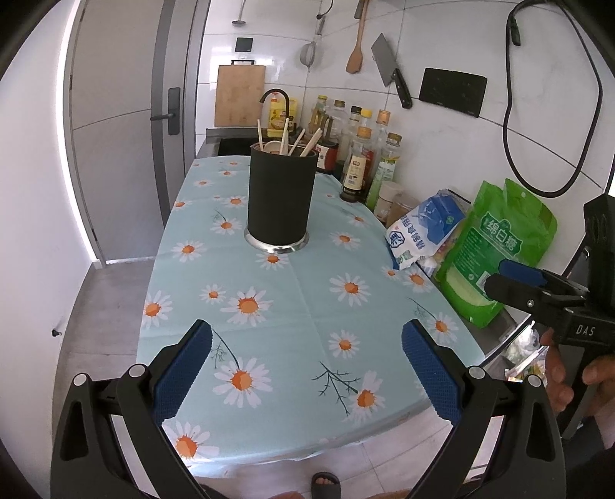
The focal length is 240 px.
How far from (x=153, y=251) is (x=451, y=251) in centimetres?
177.0

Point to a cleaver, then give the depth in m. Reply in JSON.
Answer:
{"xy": [390, 69], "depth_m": 0.460}

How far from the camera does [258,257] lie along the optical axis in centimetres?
38.1

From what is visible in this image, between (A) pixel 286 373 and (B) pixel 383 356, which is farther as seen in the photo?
(B) pixel 383 356

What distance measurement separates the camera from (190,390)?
196mm

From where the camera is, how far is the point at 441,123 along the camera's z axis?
0.383 metres

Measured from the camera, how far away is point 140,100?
0.835 m

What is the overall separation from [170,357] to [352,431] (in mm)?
206

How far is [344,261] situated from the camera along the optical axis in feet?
1.333

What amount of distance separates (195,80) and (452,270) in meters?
1.378

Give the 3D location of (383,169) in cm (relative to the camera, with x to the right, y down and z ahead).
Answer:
(17.7, -20.8, 52.2)

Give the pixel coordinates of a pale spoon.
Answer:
[285,140]

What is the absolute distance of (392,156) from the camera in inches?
19.69

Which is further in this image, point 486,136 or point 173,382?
point 486,136

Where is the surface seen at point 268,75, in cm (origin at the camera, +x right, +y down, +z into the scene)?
(-21.8, -97.9, 98.8)

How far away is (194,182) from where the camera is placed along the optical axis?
581 mm

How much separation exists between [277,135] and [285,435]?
1.295 meters

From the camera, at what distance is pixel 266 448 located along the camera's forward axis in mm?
166

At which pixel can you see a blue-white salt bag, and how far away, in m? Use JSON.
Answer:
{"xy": [423, 234], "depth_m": 0.414}

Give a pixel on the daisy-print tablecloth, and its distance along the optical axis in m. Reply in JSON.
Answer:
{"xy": [308, 307], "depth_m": 0.315}

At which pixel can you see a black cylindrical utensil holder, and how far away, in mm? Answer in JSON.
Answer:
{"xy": [281, 198], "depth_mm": 344}

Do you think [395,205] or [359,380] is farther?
[395,205]

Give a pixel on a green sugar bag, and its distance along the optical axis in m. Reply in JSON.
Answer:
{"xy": [496, 246], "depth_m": 0.284}
